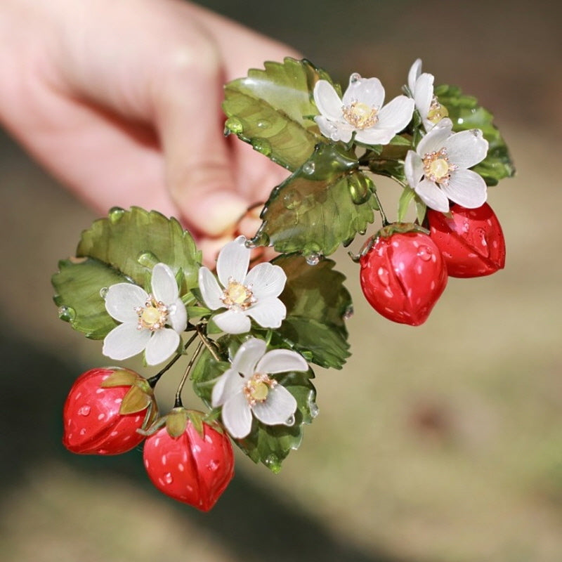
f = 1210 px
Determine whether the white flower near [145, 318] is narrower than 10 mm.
no
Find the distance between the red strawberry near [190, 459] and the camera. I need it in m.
0.252
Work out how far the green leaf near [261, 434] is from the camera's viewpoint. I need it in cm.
25.9
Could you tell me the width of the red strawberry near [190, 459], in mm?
18
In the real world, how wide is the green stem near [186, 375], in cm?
0.1
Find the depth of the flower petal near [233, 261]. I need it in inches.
10.1
